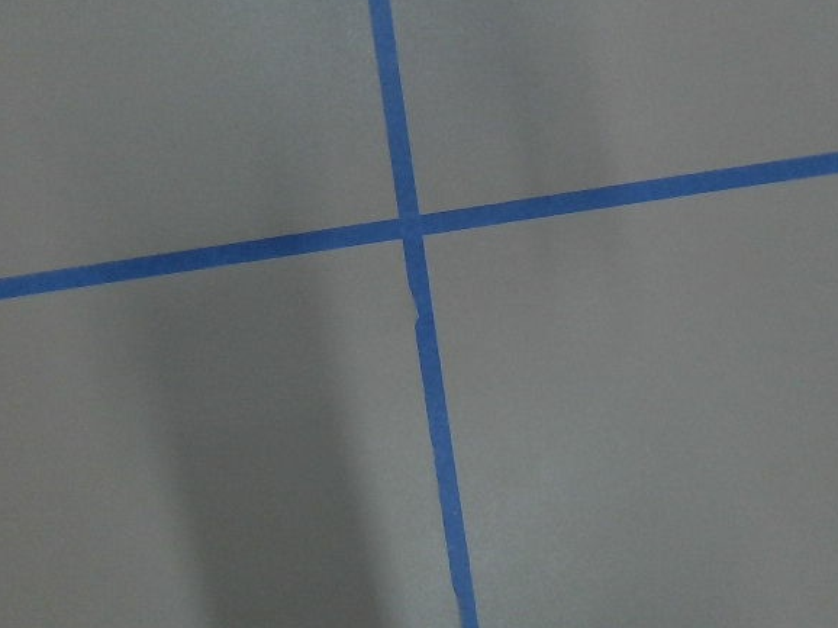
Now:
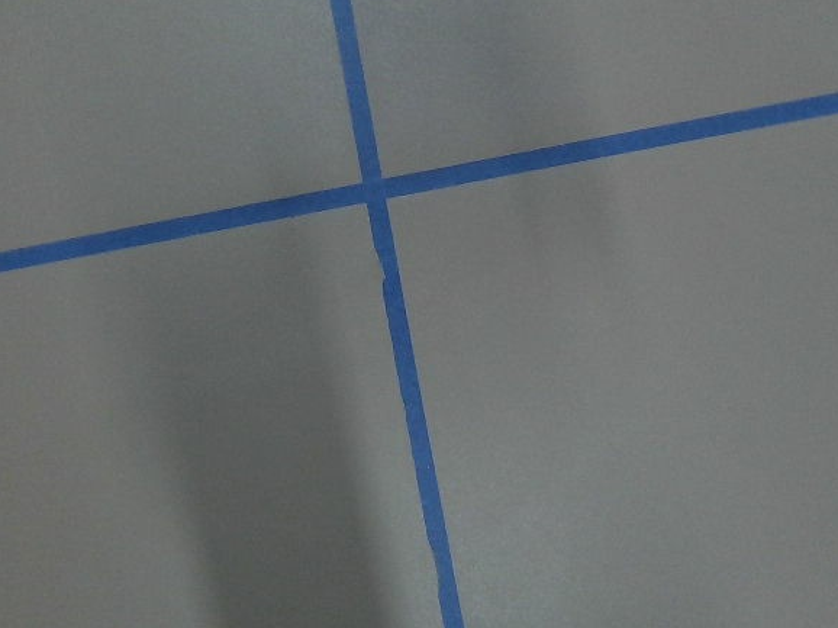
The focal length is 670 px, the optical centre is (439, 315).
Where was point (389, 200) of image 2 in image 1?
[425, 237]
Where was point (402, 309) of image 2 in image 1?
[434, 349]
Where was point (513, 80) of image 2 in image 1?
[559, 118]
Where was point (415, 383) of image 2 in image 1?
[444, 425]
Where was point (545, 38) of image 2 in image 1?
[594, 75]
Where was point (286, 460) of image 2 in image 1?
[309, 498]
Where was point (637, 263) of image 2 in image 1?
[676, 311]
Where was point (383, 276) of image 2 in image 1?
[416, 315]
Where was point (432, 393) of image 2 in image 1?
[462, 436]
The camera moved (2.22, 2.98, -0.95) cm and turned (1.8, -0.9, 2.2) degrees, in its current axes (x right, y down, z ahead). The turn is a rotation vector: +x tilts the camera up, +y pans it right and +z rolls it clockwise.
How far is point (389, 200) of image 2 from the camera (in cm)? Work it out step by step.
Match in image 1: (425, 237)
Lens distortion: small
Without the rotation = (425, 237) rotated by (-1.8, 0.9, -2.2) degrees = (433, 259)
Shift in y = 259 - 200 = 59 px
Pixels from centre = 259 - 315 = -56 px
Depth = (focal length * move down - pixels from centre * move ahead) / shift = (670 * 2.98 - (-56) * (-0.95)) / 59 = (1996.6 - 53.2) / 59 = 1943.4 / 59 = 32.9 cm
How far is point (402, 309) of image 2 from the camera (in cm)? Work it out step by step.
Match in image 1: (434, 349)
Lens distortion: small
Without the rotation = (434, 349) rotated by (-1.8, 0.9, -2.2) degrees = (446, 370)
Shift in y = 370 - 309 = 61 px
Pixels from centre = 370 - 315 = 55 px
Depth = (focal length * move down - pixels from centre * move ahead) / shift = (670 * 2.98 - 55 * (-0.95)) / 61 = (1996.6 - (-52.25)) / 61 = 2048.85 / 61 = 33.6 cm
